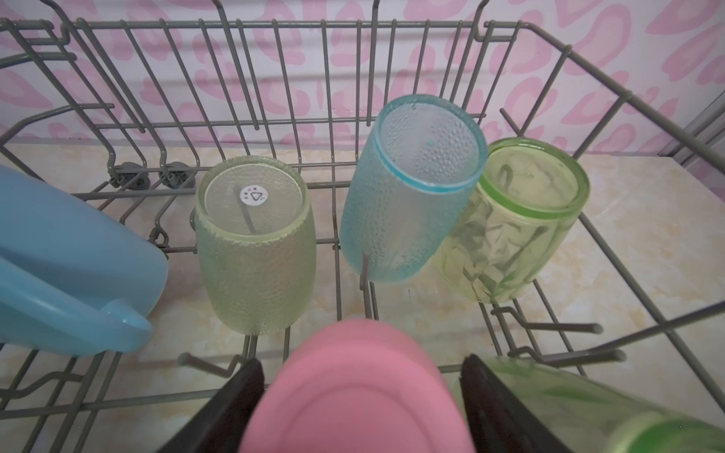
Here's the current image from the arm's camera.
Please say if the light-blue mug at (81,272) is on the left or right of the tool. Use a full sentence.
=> With the gripper as reference, the light-blue mug at (81,272) sits to the left.
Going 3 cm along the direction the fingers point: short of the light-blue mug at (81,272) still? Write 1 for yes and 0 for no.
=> 1
